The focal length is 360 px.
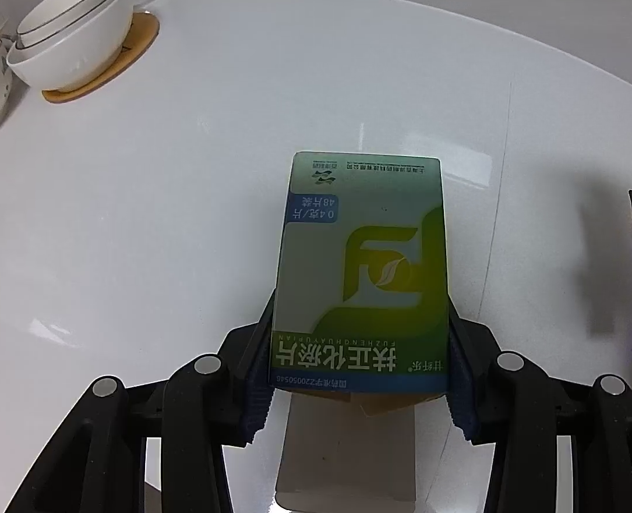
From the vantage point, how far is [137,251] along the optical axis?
24.6 centimetres

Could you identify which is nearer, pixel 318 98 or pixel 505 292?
pixel 505 292

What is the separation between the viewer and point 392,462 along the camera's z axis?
0.107m

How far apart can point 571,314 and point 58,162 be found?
1.552ft

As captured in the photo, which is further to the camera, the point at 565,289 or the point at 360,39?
the point at 360,39

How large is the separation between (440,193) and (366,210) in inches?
0.91

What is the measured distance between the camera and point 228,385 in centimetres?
7.9

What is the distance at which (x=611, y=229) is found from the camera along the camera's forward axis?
0.225m

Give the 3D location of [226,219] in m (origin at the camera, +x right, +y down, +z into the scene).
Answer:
(-0.065, -0.026, 0.252)

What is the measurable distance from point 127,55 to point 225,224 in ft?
0.943

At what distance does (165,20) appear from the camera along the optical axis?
0.380 meters

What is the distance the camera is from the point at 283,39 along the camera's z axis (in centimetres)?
33.5

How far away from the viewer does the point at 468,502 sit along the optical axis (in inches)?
6.56

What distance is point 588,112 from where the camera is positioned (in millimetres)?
276

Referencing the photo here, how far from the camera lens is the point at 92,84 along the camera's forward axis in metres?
0.326

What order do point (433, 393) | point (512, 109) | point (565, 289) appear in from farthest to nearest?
point (512, 109) > point (565, 289) > point (433, 393)

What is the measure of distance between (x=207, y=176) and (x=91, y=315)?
142mm

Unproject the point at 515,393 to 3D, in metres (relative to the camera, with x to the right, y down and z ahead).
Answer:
(0.041, 0.031, 0.064)

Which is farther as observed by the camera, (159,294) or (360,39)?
(360,39)

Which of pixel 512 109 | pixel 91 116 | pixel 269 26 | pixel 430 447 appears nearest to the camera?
pixel 430 447

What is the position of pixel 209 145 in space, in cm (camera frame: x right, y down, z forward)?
(-9.0, -8.9, 28.0)

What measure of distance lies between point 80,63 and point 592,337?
536 mm

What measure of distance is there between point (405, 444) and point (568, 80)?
0.410m
